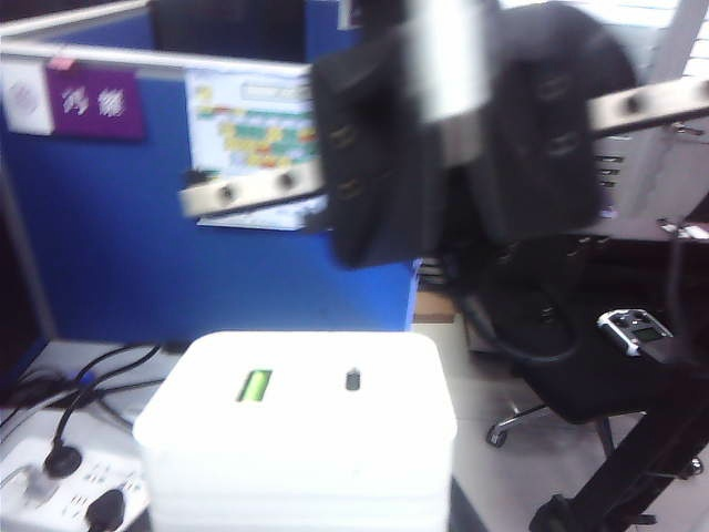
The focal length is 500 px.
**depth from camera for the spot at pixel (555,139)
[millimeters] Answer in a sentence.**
In this image, the depth of the spot at pixel (555,139) is roughly 139mm.

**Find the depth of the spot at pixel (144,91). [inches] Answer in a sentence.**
The distance between the lens and the spot at pixel (144,91) is 24.6in.

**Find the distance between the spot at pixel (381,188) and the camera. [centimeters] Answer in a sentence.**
The camera sees the spot at pixel (381,188) at a depth of 15.0cm.

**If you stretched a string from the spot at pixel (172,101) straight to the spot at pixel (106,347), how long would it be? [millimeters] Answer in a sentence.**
The vector from the spot at pixel (172,101) to the spot at pixel (106,347) has a length of 427mm.

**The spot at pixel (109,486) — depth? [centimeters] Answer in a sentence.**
From the lens, the spot at pixel (109,486) is about 53.5cm away.

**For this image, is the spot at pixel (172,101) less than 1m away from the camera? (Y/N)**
Y

